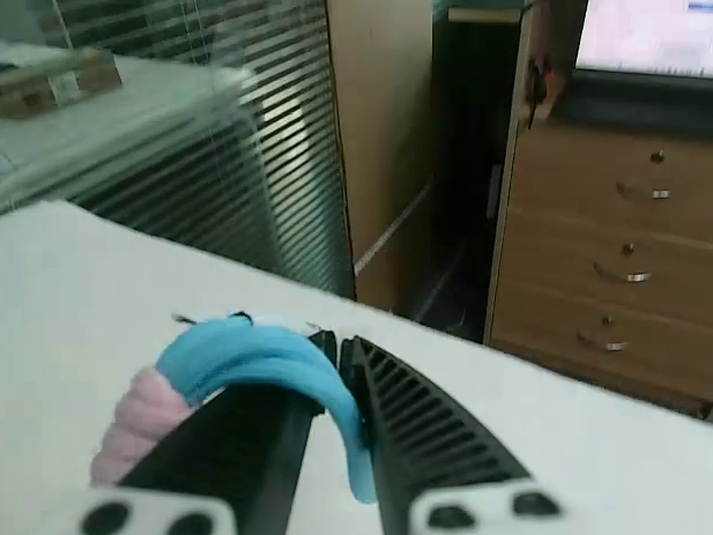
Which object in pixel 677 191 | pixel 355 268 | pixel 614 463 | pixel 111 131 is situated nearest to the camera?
pixel 614 463

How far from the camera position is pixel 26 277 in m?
0.511

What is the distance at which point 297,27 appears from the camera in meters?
0.991

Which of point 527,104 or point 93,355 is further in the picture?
point 527,104

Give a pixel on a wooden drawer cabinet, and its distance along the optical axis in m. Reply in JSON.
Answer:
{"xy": [616, 272], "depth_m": 1.180}

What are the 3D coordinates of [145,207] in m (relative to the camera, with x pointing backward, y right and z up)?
(-0.810, -0.324, 0.092)

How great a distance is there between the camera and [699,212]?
40.65 inches

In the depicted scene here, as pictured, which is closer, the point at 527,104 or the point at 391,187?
the point at 527,104

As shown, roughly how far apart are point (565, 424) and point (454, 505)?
0.986 feet

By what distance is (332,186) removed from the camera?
48.27 inches

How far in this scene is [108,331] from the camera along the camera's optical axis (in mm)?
438

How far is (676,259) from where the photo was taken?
3.614 feet

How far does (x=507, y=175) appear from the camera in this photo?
45.72 inches

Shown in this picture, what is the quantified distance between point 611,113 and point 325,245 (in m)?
0.683

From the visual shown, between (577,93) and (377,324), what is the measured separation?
37.95 inches

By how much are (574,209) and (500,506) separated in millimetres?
1179

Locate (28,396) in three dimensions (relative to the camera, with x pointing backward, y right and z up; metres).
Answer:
(-0.379, -0.235, -0.093)

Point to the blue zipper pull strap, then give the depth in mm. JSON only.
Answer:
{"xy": [276, 357], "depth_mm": 122}

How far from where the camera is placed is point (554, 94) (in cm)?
115.4

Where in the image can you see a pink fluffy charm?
[131,437]
